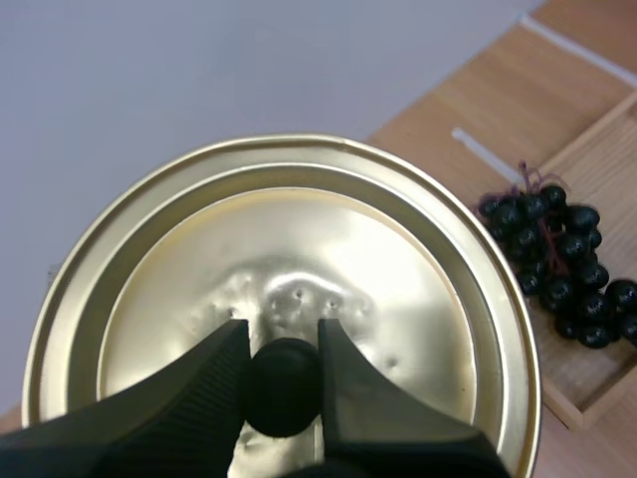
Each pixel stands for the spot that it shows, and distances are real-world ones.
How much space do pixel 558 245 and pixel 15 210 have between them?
552 mm

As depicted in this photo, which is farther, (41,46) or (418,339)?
(41,46)

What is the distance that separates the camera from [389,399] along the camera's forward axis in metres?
0.069

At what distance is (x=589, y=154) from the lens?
35.1 cm

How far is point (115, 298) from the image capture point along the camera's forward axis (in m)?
0.145

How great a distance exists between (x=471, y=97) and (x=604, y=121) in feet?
0.407

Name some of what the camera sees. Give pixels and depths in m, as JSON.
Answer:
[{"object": "lid", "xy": [300, 229], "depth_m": 0.151}, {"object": "grapes", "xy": [557, 263], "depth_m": 0.291}, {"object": "tray", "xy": [587, 393], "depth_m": 0.281}]

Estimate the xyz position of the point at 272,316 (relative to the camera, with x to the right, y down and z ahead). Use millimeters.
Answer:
(-20, 29, 145)

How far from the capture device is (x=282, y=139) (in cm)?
14.6

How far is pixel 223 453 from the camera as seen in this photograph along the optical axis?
0.096 m

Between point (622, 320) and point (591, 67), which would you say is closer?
point (622, 320)

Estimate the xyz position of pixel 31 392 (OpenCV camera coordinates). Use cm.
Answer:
(-9.8, 5.1, 12.7)

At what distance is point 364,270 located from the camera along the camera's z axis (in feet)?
0.484

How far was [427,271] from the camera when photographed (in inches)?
5.74

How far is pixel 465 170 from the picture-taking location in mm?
377

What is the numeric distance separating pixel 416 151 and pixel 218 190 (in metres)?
0.288

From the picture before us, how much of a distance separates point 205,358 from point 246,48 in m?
0.471
